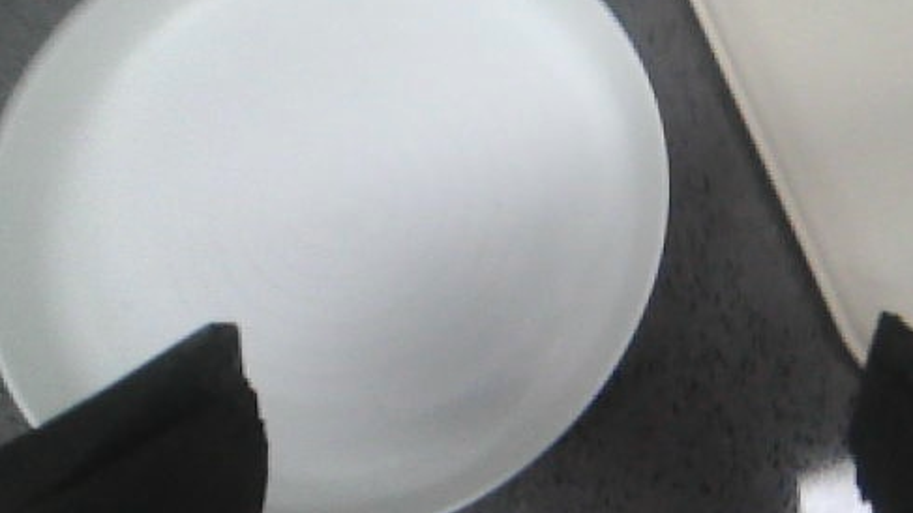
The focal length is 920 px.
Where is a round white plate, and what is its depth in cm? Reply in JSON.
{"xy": [345, 124], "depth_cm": 27.0}
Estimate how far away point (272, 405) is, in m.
0.247
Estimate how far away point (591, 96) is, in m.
0.263
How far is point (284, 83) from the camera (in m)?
0.275
